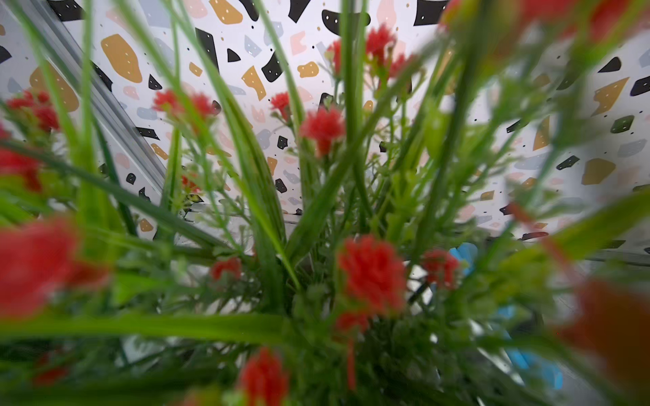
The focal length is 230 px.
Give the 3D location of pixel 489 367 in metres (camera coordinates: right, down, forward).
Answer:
(0.059, 0.052, 0.080)

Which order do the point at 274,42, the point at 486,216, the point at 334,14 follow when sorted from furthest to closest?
the point at 486,216
the point at 274,42
the point at 334,14

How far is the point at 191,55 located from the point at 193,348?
16.13 inches

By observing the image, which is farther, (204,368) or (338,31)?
(338,31)

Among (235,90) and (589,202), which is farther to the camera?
(589,202)

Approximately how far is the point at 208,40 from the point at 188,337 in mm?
389

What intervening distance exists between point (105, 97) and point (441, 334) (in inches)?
23.28

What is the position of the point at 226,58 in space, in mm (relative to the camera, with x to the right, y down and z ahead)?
(-144, -216, 346)

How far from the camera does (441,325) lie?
0.101 metres

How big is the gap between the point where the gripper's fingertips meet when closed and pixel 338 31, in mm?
345

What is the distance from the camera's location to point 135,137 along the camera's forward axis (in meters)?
0.469

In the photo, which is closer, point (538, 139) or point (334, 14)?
point (334, 14)

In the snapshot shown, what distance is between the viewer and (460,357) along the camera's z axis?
0.258ft

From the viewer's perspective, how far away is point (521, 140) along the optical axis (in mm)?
365

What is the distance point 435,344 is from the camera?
9.9 centimetres

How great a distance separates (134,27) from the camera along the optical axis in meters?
0.331

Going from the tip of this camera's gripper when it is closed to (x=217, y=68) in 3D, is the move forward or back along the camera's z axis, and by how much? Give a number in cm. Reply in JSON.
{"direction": "forward", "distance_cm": 26.2}

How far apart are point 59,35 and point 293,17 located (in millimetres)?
357

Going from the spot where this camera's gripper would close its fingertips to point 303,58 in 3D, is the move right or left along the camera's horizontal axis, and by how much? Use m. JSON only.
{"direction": "left", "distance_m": 0.025}

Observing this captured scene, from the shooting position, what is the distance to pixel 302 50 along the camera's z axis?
1.065ft

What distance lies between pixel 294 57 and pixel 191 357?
0.361m

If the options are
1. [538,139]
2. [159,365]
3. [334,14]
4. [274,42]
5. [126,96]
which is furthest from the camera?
[126,96]

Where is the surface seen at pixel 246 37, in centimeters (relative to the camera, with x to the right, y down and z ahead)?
(-10.6, -22.9, 32.2)

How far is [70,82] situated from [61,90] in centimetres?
2.1

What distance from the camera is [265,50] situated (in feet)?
1.086

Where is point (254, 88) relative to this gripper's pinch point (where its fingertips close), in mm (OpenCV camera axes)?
(-109, -238, 278)

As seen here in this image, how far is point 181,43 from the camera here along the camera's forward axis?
339mm
